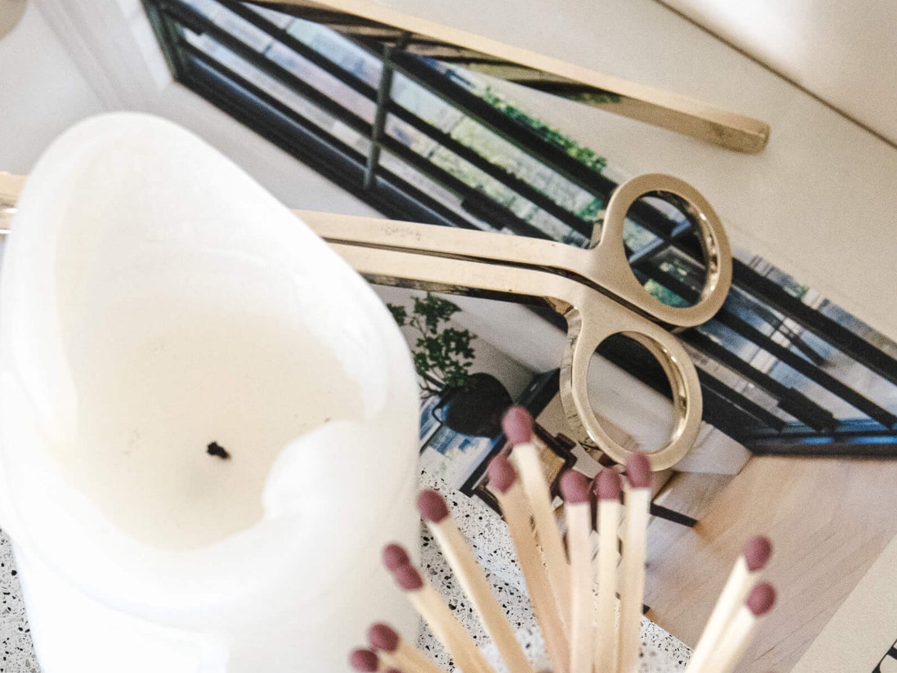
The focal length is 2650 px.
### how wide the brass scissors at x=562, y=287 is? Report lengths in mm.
51

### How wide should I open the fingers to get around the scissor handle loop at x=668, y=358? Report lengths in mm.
27

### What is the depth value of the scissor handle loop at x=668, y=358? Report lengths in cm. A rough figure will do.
52

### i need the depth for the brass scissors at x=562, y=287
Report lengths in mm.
523

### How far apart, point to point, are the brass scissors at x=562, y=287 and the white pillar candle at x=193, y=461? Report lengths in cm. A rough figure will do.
12

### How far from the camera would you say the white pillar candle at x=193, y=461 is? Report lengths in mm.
436

